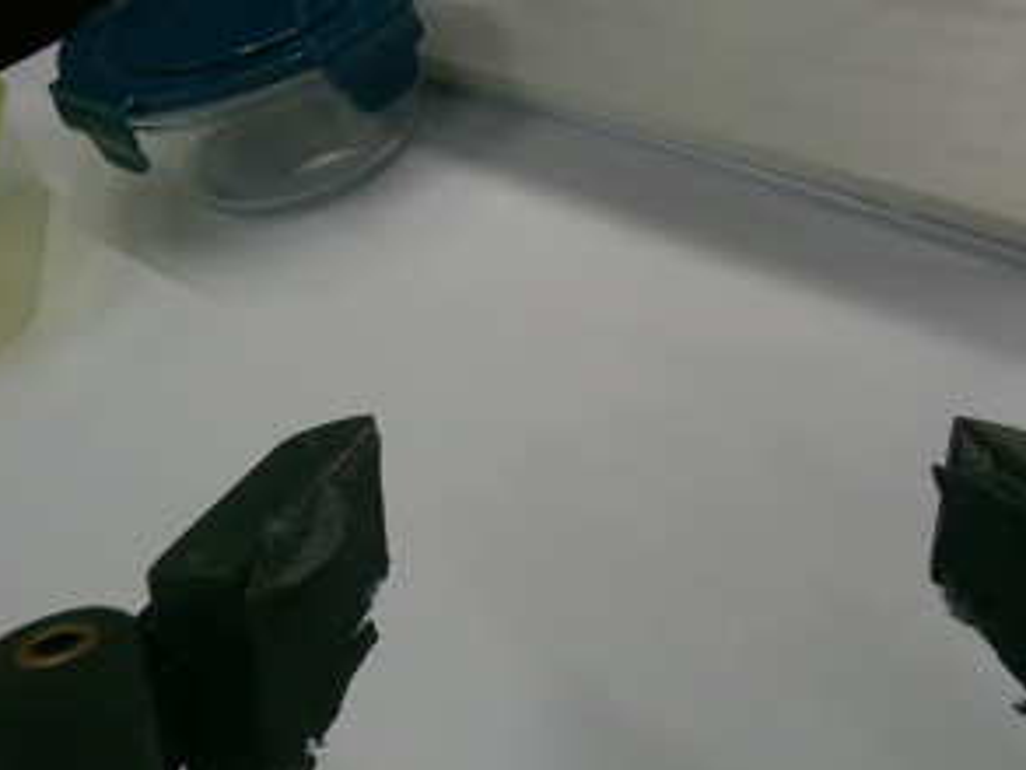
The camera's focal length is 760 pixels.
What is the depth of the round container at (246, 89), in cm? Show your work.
Physical size ~ 13.6 cm
Edges: (57, 105), (414, 105)
Size in the image = 414 - 57 = 357 px
Distance = focal length * physical size / size in the image = 760 * 13.6 / 357 = 29.0 cm
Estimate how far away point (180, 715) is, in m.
0.066
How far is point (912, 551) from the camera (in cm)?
19.8
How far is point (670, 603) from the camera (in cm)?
19.9
